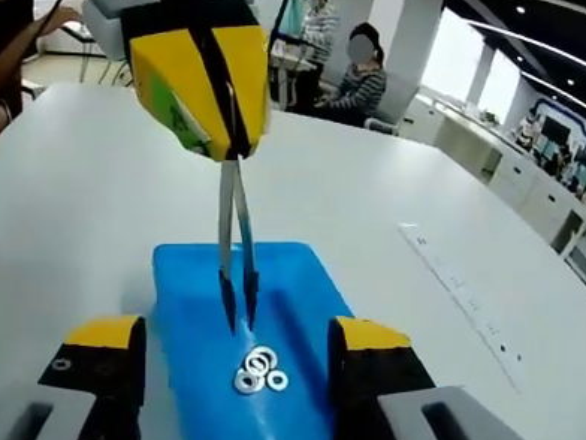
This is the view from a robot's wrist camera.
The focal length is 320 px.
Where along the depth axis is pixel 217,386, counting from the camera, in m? 0.180 m
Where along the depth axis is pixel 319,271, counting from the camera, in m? 0.236 m
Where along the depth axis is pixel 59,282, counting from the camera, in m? 0.188 m
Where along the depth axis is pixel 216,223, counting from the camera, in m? 0.320 m
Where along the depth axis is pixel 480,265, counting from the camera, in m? 0.438 m
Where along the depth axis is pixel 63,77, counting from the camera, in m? 2.401 m
